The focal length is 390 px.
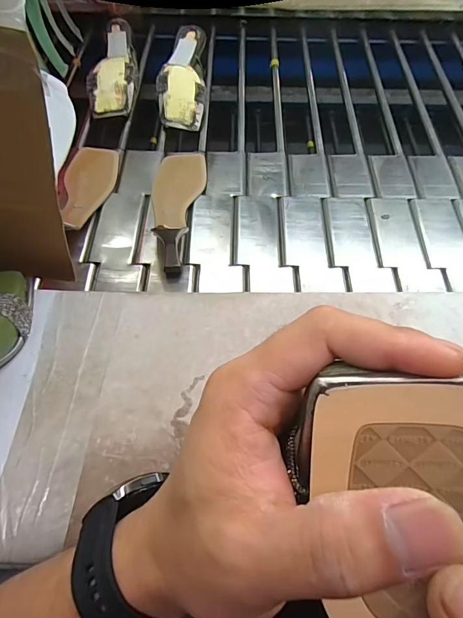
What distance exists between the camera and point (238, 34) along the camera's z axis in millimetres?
820

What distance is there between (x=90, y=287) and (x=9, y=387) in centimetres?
16.2

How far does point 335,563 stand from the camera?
94mm

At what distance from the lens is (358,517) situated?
0.323 ft

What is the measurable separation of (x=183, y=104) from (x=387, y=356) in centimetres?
62.7

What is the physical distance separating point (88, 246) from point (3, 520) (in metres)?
0.325

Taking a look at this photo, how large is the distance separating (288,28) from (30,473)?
95.1cm

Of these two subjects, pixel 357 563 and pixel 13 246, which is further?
pixel 13 246

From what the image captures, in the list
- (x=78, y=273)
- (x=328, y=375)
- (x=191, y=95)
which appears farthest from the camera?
(x=191, y=95)

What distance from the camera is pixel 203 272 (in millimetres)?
497

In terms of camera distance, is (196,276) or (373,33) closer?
(196,276)

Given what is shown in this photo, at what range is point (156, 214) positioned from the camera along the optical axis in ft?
1.741

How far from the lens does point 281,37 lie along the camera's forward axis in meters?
0.846

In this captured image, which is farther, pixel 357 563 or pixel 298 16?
pixel 298 16

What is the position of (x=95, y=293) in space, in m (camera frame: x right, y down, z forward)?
(-0.145, -0.016, 0.412)

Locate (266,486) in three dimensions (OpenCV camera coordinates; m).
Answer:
(0.012, 0.058, 0.127)

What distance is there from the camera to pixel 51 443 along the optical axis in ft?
1.094

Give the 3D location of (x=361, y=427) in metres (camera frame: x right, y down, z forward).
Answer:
(0.042, 0.038, 0.126)

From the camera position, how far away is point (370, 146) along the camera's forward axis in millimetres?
973

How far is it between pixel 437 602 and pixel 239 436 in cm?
7.9

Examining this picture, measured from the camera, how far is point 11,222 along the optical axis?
0.371 meters

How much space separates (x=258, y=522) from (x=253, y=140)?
97.2 centimetres

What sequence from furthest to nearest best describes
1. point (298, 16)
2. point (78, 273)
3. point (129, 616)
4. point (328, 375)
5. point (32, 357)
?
1. point (298, 16)
2. point (78, 273)
3. point (32, 357)
4. point (129, 616)
5. point (328, 375)
